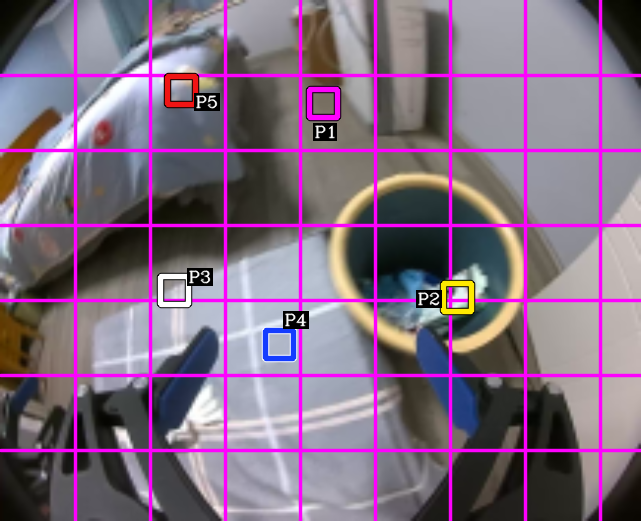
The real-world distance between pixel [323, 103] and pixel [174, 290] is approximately 45.0 inches.
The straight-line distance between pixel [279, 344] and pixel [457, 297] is 11.0 inches.
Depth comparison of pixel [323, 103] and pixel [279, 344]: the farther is pixel [323, 103].
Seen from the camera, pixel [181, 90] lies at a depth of 15.4 inches.
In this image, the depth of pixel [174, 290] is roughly 14.1 inches.
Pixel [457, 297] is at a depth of 13.6 inches.
